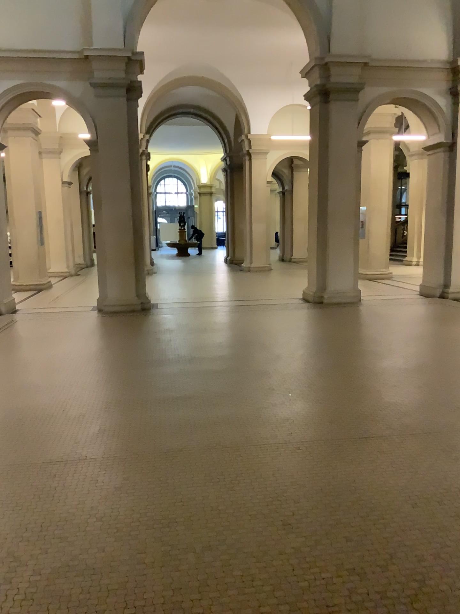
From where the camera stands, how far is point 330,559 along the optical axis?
238 centimetres

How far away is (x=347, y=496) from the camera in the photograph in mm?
2910

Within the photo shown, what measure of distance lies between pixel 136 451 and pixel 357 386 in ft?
7.25

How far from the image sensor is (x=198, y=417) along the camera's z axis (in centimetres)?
413

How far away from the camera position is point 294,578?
2256mm

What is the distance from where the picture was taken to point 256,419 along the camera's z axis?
13.4 ft

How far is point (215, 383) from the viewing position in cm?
488

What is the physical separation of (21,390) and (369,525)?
11.2 ft

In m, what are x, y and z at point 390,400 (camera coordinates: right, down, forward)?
(1.39, 0.86, 4.38)

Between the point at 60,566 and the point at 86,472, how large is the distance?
904 millimetres

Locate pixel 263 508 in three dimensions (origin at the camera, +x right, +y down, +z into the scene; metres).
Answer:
(0.19, 1.15, 2.81)

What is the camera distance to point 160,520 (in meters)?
2.69

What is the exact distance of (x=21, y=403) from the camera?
445 centimetres

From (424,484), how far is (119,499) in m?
1.79

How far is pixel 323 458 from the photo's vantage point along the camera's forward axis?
3.40 metres

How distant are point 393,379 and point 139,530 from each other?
10.1ft

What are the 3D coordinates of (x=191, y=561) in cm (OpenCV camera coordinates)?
(-17, 122, 237)
